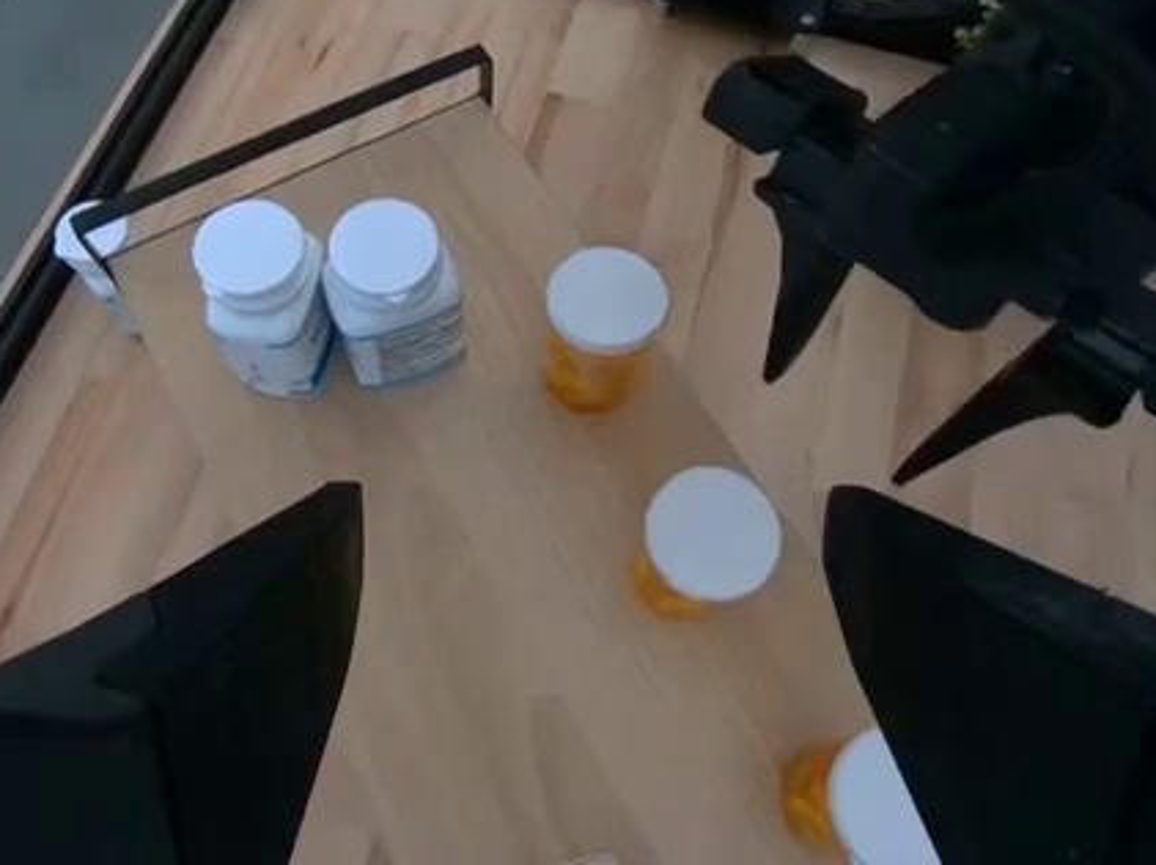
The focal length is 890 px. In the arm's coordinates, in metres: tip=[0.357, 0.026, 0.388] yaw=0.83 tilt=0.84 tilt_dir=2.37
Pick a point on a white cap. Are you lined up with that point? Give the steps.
White cap: at (709, 512)
Where the gripper would land if lowered straight down: (537, 749)
Offset right in the image ≈ 0.055 m
Offset up in the image ≈ 0.068 m
Image right, in the arm's axes = (cos(yaw), sin(yaw)) = (cos(0.83), sin(0.83)) = (0.675, 0.738)
Image up, in the arm's axes = (-sin(yaw), cos(yaw)) = (-0.738, 0.675)
Move = offset right * image right + offset up * image up = 0.055 * (0.675, 0.738) + 0.068 * (-0.738, 0.675) = (-0.013, 0.086) m
Target = tip + move = (0.357, 0.026) + (-0.013, 0.086) = (0.344, 0.112) m
Length of the move = sqrt((-0.013)^2 + 0.086^2) = 0.087 m
Lined up (within 0.02 m)? 0.087 >= 0.02, so no
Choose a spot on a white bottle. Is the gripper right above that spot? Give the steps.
White bottle: at (259, 251)
Where the gripper would land if lowered straight down: (537, 749)
Offset right in the image ≈ -0.101 m
Offset up in the image ≈ 0.152 m
Image right, in the arm's axes = (cos(yaw), sin(yaw)) = (cos(0.83), sin(0.83)) = (0.675, 0.738)
Image up, in the arm's axes = (-sin(yaw), cos(yaw)) = (-0.738, 0.675)
Move = offset right * image right + offset up * image up = -0.101 * (0.675, 0.738) + 0.152 * (-0.738, 0.675) = (-0.180, 0.028) m
Target = tip + move = (0.357, 0.026) + (-0.180, 0.028) = (0.177, 0.054) m
Length of the move = sqrt((-0.180)^2 + 0.028^2) = 0.182 m
Lined up (within 0.02 m)? 0.182 >= 0.02, so no
